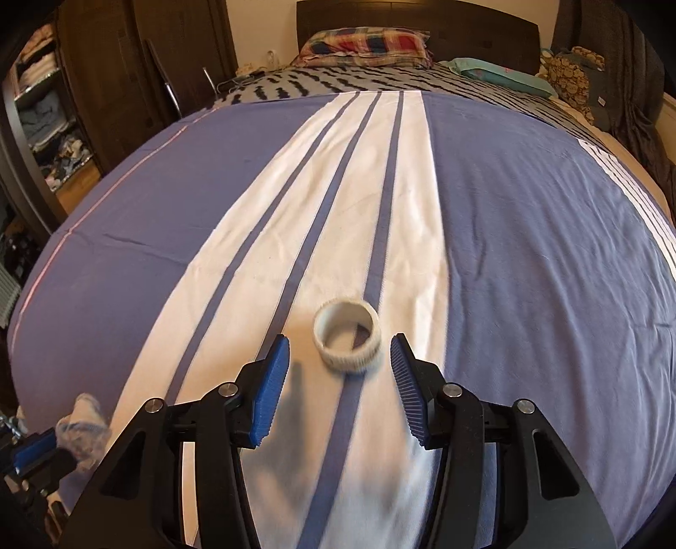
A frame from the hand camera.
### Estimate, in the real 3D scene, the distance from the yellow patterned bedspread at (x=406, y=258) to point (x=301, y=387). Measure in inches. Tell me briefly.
I can't find the yellow patterned bedspread in this picture.

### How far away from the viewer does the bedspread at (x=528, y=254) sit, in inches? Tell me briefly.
The range from the camera to the bedspread at (x=528, y=254) is 6.5 in.

